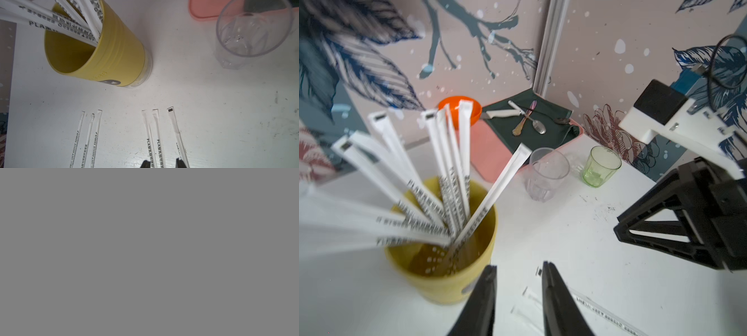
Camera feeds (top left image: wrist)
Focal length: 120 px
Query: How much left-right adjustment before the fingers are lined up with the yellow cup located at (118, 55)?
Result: left: 6.5 centimeters
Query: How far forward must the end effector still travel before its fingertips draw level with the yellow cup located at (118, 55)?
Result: 12.0 centimeters
